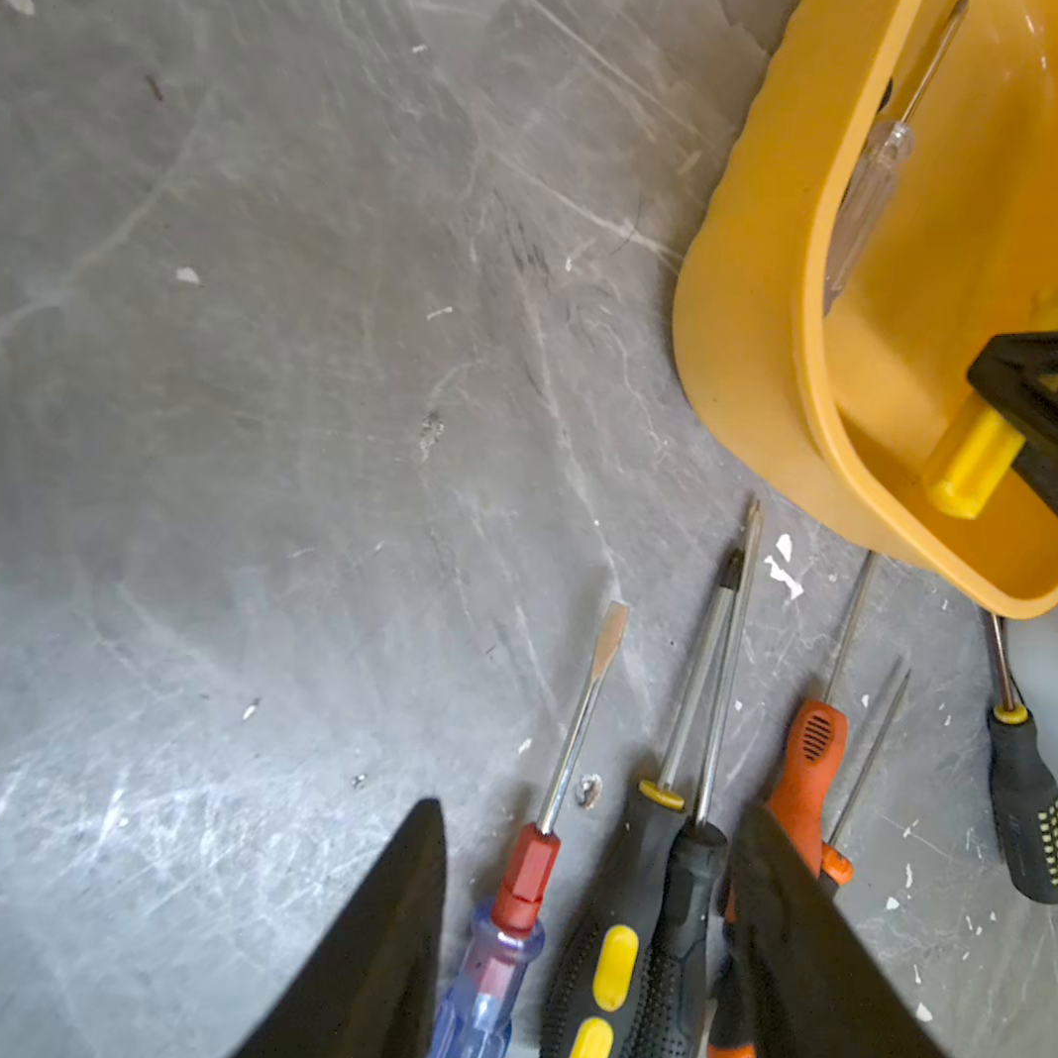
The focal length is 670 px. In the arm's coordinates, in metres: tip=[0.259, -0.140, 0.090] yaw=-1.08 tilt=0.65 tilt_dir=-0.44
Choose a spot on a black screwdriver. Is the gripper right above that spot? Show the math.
Black screwdriver: pixel (1026, 804)
Where the gripper would land: (403, 646)
Gap right in the picture ≈ 0.287 m
Gap up in the picture ≈ -0.121 m
Picture right, in the arm's axes = (cos(yaw), sin(yaw)) = (cos(-1.08), sin(-1.08)) = (0.471, -0.882)
Picture up, in the arm's axes = (-sin(yaw), cos(yaw)) = (0.882, 0.471)
Move = gap right * picture right + gap up * picture up = 0.287 * (0.471, -0.882) + (-0.121) * (0.882, 0.471) = (0.028, -0.310) m
Target = tip + move = (0.259, -0.140) + (0.028, -0.310) = (0.287, -0.450) m
Distance to move = sqrt(0.028^2 + (-0.310)^2) = 0.311 m
Lined up (within 0.02 m)? 0.311 >= 0.02, so no
